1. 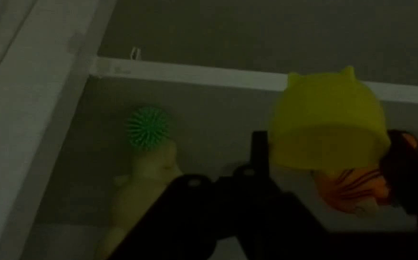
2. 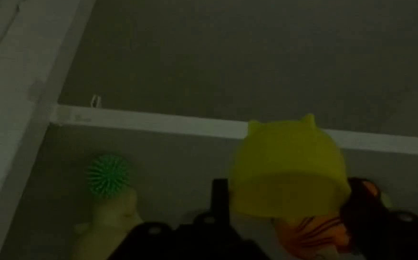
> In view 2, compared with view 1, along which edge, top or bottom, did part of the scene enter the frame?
Top
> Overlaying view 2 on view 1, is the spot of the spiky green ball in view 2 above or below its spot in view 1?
Below
